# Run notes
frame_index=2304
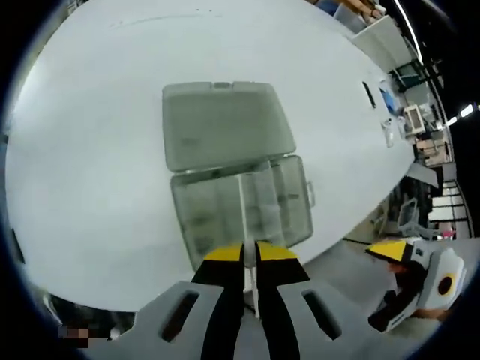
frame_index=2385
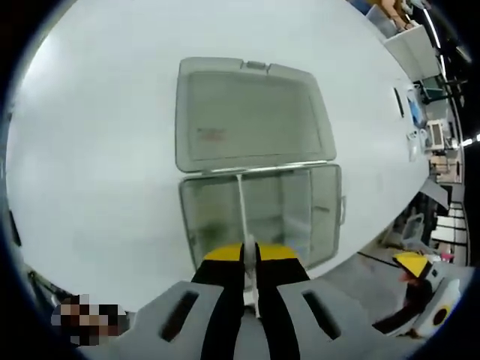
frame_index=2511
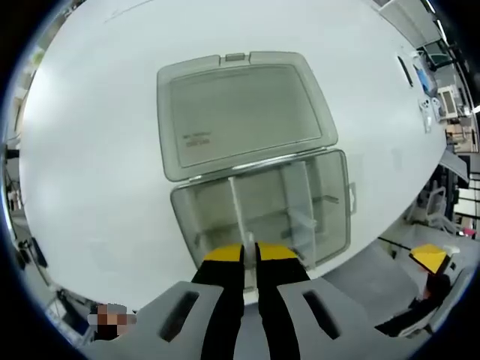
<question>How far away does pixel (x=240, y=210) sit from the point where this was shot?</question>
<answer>16.5cm</answer>
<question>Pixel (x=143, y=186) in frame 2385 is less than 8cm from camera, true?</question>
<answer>nope</answer>
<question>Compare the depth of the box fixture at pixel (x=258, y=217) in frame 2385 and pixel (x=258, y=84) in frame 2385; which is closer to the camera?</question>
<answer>pixel (x=258, y=84) in frame 2385</answer>
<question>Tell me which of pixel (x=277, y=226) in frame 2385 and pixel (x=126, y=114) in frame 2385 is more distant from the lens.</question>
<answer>pixel (x=277, y=226) in frame 2385</answer>
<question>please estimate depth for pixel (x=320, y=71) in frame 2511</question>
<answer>17.7cm</answer>
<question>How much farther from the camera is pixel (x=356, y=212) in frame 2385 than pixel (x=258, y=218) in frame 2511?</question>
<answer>6.5cm</answer>
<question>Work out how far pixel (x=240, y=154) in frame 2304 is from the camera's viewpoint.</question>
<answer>18.7cm</answer>
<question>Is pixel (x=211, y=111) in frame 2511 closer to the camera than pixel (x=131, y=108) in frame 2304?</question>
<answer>yep</answer>
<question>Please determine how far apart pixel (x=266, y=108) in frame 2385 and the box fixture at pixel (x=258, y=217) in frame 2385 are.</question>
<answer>12.0cm</answer>
